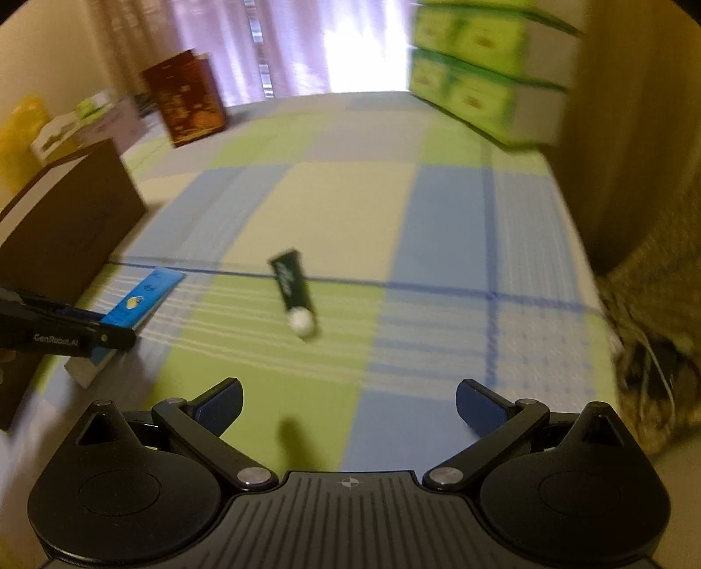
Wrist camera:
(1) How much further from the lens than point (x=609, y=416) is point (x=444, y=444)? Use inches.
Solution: 3.4
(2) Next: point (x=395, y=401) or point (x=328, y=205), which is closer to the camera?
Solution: point (x=395, y=401)
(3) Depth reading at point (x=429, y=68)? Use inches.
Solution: 14.5
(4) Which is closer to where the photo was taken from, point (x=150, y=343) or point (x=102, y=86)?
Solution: point (x=150, y=343)
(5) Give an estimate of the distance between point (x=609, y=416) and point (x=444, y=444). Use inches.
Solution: 3.9
